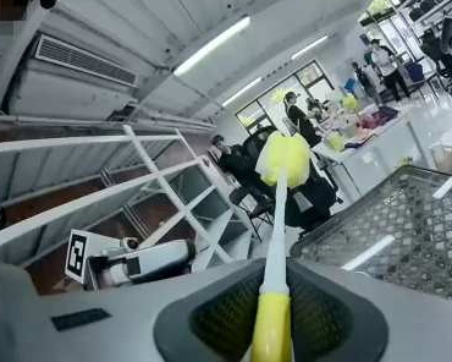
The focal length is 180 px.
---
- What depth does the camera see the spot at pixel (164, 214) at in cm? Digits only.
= 226
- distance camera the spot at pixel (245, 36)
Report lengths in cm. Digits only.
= 258
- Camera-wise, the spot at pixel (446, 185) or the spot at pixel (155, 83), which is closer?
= spot at pixel (446, 185)
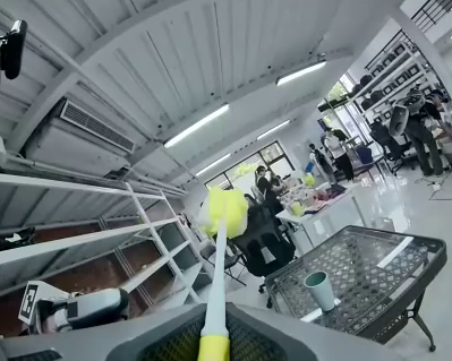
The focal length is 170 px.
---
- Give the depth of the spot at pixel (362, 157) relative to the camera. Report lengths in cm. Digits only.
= 332
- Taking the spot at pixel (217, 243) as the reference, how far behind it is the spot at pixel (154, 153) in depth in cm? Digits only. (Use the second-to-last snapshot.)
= 67
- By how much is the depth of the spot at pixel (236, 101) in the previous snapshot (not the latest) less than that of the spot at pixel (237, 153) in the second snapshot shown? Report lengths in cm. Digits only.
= 74
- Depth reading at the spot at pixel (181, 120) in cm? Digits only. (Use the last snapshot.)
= 287
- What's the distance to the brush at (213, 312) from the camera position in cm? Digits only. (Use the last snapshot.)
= 8
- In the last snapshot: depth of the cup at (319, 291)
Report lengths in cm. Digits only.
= 41
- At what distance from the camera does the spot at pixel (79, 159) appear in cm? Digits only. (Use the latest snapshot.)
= 164
